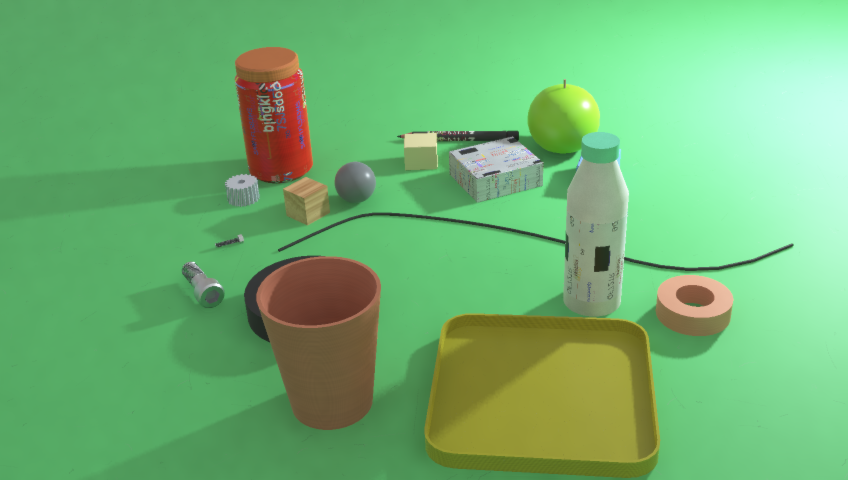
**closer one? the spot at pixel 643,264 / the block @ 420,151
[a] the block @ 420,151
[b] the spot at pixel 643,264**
[b]

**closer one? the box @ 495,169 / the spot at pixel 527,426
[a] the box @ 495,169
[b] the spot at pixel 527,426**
[b]

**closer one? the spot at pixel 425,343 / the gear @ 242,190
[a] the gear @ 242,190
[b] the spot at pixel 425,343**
[b]

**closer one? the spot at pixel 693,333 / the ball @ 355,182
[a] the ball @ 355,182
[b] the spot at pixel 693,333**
[b]

